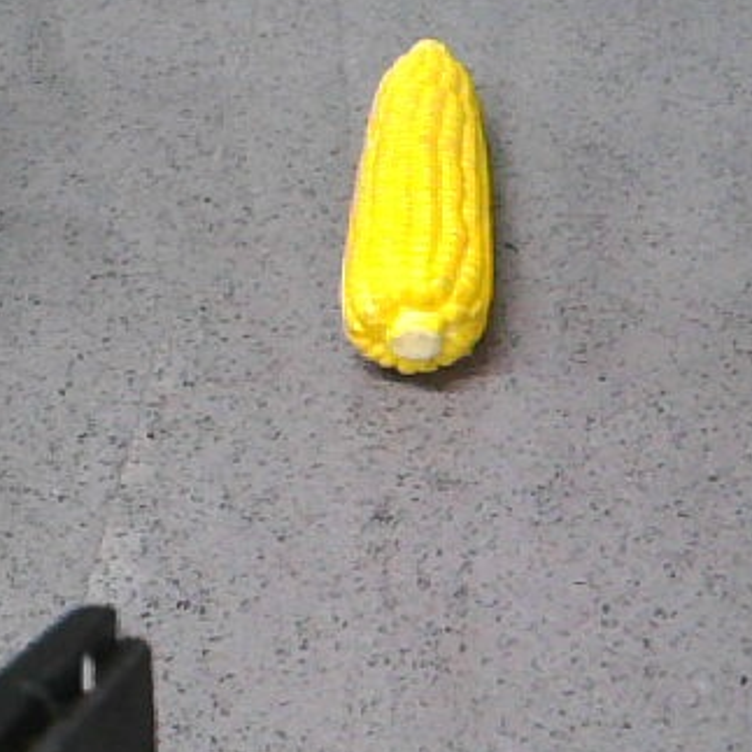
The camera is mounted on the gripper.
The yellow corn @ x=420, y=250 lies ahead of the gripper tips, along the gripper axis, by 26 cm.
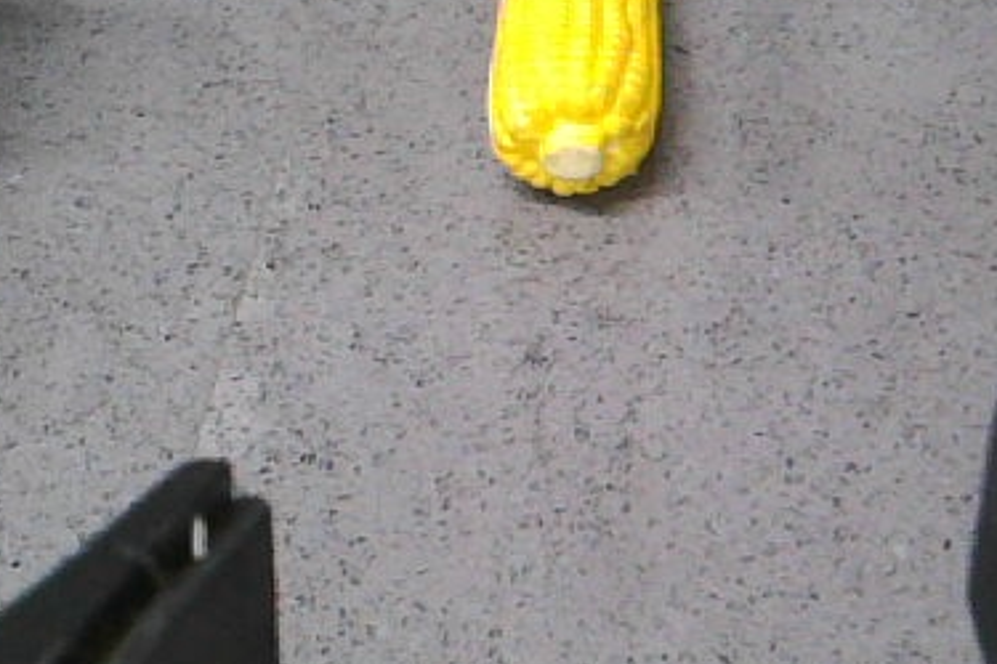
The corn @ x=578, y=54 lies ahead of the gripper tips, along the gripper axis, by 26 cm.
